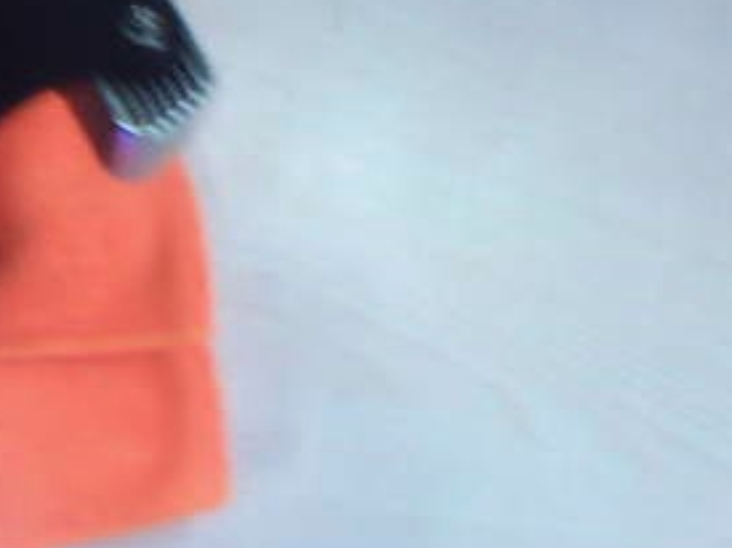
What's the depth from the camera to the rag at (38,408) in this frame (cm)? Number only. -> 32.4
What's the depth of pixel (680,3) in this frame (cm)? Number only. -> 43.2
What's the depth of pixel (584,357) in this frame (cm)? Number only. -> 39.7
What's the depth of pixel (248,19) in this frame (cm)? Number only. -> 37.3
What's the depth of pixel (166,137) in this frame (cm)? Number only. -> 22.5
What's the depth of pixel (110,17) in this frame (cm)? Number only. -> 21.9
